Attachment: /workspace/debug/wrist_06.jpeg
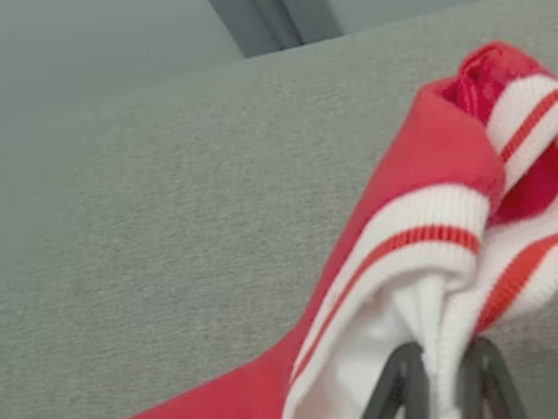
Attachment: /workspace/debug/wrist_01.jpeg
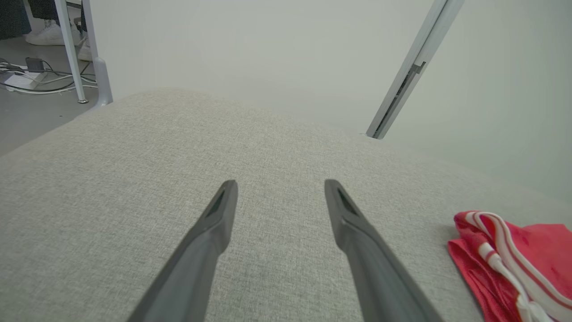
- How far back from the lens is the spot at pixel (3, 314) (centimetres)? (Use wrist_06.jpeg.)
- Approximately 36.6 centimeters
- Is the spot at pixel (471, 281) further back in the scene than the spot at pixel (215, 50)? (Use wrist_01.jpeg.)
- No
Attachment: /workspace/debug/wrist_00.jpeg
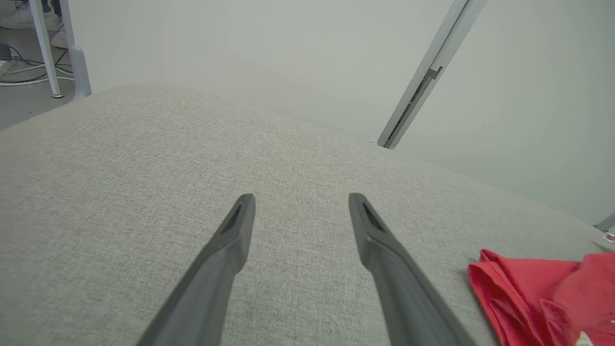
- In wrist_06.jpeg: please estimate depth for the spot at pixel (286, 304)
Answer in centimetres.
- Approximately 28.7 centimeters
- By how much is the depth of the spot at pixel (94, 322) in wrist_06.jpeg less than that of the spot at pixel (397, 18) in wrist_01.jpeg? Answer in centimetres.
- 26.5 centimeters
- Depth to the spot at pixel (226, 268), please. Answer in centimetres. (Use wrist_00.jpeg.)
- Approximately 7.4 centimeters
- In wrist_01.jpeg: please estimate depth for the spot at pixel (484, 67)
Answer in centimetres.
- Approximately 62.5 centimeters
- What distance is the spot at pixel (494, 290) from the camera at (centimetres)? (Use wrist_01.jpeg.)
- Approximately 17.9 centimeters
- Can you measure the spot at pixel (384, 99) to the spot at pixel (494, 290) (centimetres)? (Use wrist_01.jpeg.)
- Approximately 66.5 centimeters
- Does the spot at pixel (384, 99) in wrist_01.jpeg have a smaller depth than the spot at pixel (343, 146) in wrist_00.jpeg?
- No
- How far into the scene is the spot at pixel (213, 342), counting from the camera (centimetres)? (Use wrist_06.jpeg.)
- Approximately 29.2 centimeters
